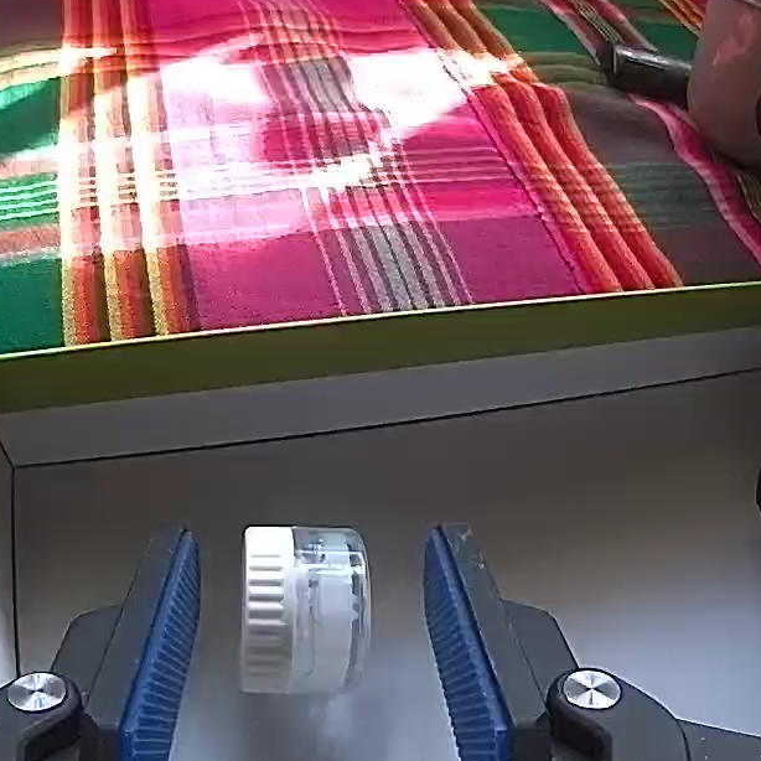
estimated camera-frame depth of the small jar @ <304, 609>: 10.6 centimeters
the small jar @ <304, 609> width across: 1.9 centimeters
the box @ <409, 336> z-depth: 13.4 centimeters
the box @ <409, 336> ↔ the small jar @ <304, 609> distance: 5.2 centimeters
